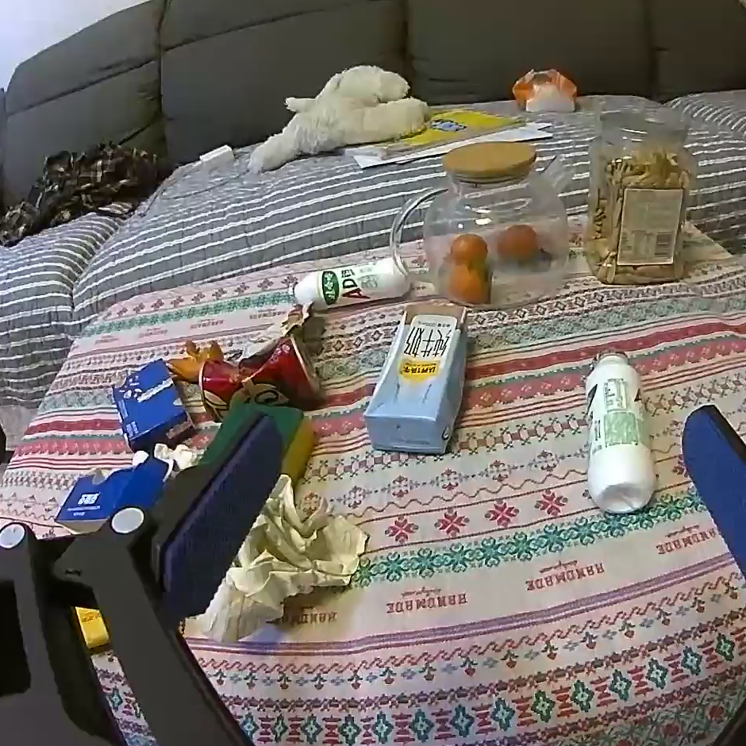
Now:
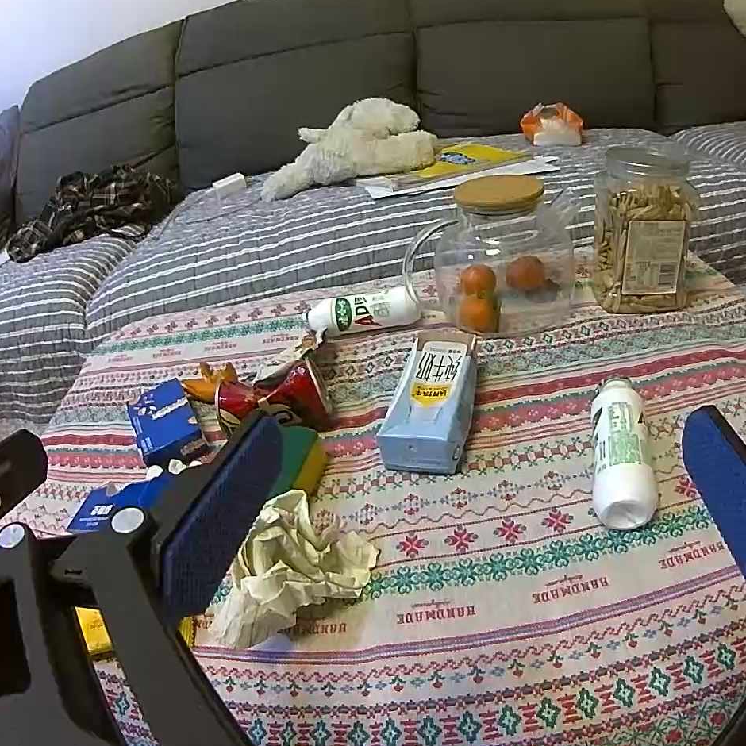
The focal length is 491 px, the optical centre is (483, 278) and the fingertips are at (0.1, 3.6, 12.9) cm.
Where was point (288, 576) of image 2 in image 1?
[274, 565]
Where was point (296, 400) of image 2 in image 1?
[282, 379]
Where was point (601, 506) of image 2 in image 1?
[596, 489]
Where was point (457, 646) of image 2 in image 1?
[449, 636]
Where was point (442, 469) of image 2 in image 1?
[432, 449]
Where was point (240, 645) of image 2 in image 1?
[228, 637]
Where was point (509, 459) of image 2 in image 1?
[501, 437]
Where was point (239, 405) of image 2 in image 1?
[223, 386]
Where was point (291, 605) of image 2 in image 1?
[278, 596]
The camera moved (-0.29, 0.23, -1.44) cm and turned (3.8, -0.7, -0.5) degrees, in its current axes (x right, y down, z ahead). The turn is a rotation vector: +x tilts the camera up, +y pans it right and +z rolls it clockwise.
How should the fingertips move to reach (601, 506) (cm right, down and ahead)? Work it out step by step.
Same point in image 1: (596, 489)
Lens distortion: too large to triangulate
Depth by eye ≈ 24.4 cm
Right of the camera ≈ 6.5 cm
Down from the camera ≈ 12.6 cm
From the fingertips = (right, down, depth) − fingertips = (6.5, 12.6, 24.4) − (0.1, 3.6, 12.9) = (6.4, 9.0, 11.5) cm
Between the fingers? no
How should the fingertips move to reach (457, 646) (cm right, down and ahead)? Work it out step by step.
Same point in image 1: (449, 636)
Lens distortion: too large to triangulate
Depth by eye ≈ 19.3 cm
Right of the camera ≈ -1.3 cm
Down from the camera ≈ 18.3 cm
From the fingertips = (right, down, depth) − fingertips = (-1.3, 18.3, 19.3) − (0.1, 3.6, 12.9) = (-1.4, 14.7, 6.4) cm
Between the fingers? no
